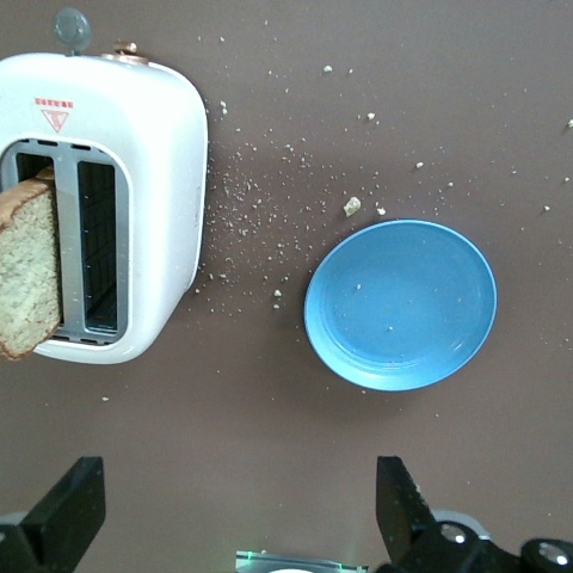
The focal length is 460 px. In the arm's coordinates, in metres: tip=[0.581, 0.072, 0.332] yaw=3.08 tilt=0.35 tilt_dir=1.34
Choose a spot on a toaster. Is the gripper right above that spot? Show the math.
Toaster: at (166, 202)
Going straight down, the gripper lands at: (280, 212)
Gap right in the image ≈ -0.073 m
Gap up in the image ≈ 0.047 m
Image right, in the arm's axes = (cos(yaw), sin(yaw)) = (cos(3.08), sin(3.08)) = (-0.998, 0.062)
Image up, in the arm's axes = (-sin(yaw), cos(yaw)) = (-0.062, -0.998)
Move = gap right × image right + gap up × image up = -0.073 × (-0.998, 0.062) + 0.047 × (-0.062, -0.998) = (0.070, -0.051) m
New position = tip + move = (0.581, 0.072) + (0.070, -0.051) = (0.651, 0.021) m
Distance to move = √(0.070² + (-0.051)²) = 0.087 m
Lined up (within 0.02 m)? 0.087 ≥ 0.02, so no
